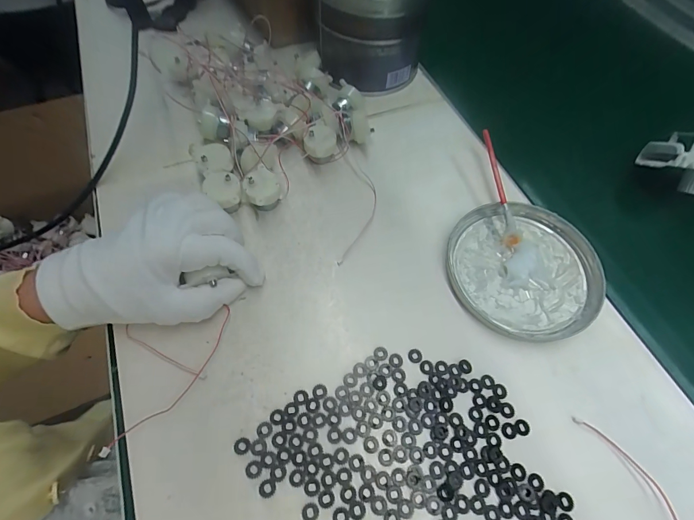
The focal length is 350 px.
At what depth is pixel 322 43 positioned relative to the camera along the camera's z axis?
40.9 centimetres

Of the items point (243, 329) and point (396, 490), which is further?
point (243, 329)

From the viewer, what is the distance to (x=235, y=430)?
9.36 inches

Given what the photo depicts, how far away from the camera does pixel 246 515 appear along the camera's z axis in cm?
21.5

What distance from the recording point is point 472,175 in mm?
355

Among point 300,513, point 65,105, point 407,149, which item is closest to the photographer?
point 300,513

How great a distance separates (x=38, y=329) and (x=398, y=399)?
10.57 inches

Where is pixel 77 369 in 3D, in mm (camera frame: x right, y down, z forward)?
(-349, 142, 457)

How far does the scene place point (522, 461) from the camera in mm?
236

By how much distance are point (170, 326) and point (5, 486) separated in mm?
116

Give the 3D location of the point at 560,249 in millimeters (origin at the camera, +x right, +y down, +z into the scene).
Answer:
(198, -9, 322)

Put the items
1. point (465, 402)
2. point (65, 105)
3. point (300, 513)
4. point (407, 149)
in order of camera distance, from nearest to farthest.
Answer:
1. point (300, 513)
2. point (465, 402)
3. point (407, 149)
4. point (65, 105)

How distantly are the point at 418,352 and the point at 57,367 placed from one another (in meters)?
0.46

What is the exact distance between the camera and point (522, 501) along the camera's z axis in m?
0.22

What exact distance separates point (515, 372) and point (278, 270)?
0.672 feet

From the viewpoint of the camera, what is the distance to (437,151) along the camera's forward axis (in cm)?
37.8

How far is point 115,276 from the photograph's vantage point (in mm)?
243

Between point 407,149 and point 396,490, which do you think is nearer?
point 396,490

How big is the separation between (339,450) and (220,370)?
102 mm

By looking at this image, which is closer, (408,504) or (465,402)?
(408,504)

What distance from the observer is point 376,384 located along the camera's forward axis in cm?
25.7

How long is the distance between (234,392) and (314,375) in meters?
0.06

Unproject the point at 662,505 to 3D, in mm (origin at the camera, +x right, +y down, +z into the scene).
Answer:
(202, 157, 220)
